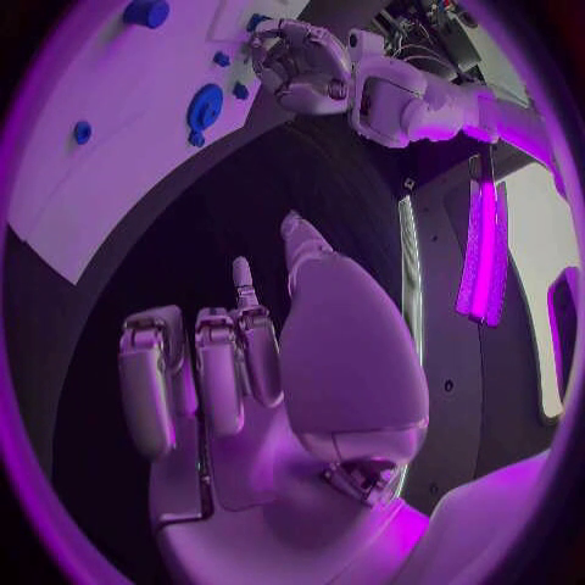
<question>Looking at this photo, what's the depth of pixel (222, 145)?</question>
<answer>0.323 m</answer>
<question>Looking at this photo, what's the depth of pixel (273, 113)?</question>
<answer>0.390 m</answer>
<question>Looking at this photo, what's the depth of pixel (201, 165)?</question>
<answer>0.301 m</answer>
